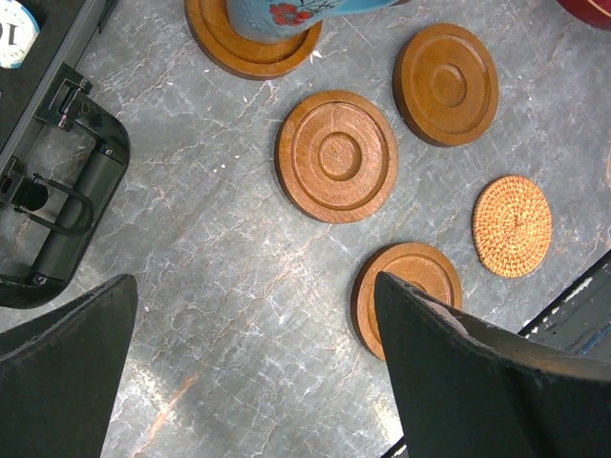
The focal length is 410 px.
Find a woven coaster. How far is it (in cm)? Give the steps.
Pixel: (512, 210)
Edge pixels: (512, 176), (512, 277)
Size in the image = 277 - 176 = 101 px
Real size: about 9.9 cm
Distance = focal length * real size / size in the image = 410 * 9.9 / 101 = 40.2 cm
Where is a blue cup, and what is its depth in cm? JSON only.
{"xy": [267, 21], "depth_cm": 26.3}
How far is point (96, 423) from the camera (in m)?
0.112
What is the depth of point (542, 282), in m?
0.420
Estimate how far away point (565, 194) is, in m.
0.428
